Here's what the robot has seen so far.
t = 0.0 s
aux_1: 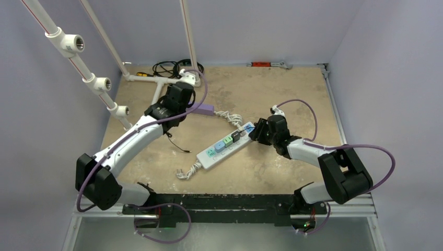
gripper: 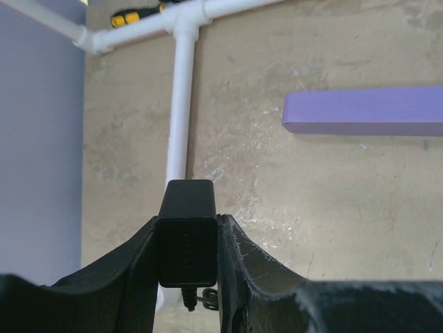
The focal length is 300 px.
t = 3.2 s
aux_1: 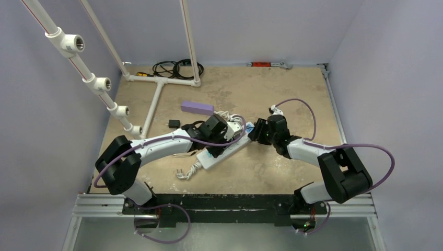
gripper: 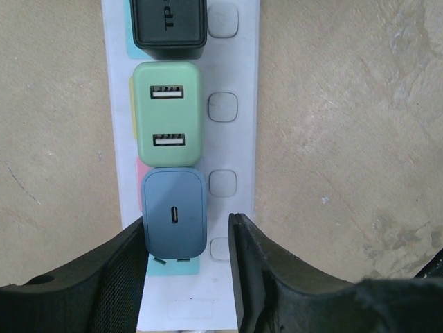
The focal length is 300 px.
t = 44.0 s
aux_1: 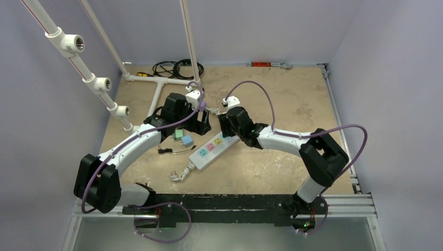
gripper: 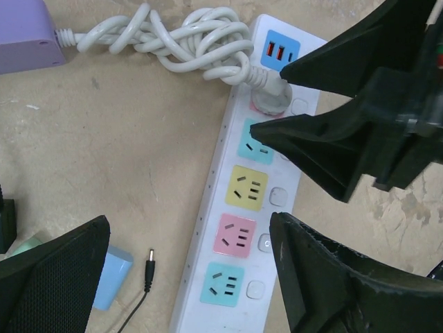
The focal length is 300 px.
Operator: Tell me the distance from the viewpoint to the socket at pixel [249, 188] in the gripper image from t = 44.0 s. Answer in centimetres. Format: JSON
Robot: {"estimate_cm": 25.9}
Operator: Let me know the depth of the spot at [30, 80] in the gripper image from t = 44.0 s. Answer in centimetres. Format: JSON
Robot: {"estimate_cm": 23.5}
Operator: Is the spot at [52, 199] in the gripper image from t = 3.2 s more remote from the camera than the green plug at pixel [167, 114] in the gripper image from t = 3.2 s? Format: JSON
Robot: {"estimate": true}
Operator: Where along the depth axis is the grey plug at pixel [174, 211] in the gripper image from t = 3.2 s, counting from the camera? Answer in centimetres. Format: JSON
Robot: {"estimate_cm": 12.6}
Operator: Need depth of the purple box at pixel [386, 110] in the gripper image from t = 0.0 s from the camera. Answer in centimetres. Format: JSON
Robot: {"estimate_cm": 25.7}
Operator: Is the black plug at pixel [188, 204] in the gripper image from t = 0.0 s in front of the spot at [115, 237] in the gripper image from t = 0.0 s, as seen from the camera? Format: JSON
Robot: {"estimate": true}
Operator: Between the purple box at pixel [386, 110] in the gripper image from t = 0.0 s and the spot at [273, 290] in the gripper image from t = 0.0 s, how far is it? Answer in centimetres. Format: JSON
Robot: {"estimate_cm": 23.9}
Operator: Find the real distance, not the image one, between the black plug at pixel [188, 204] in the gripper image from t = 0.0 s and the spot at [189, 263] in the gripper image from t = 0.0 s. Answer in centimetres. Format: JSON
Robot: {"estimate_cm": 2.7}
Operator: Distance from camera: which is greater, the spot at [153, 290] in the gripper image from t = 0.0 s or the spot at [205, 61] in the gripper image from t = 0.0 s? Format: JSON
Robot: {"estimate": "spot at [205, 61] in the gripper image from t = 0.0 s"}
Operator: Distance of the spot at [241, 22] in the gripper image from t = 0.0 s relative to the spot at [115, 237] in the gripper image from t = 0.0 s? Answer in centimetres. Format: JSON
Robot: {"estimate_cm": 35.2}
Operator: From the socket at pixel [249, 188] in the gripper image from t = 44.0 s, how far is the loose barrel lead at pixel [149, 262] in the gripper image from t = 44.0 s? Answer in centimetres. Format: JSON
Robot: {"estimate_cm": 10.9}
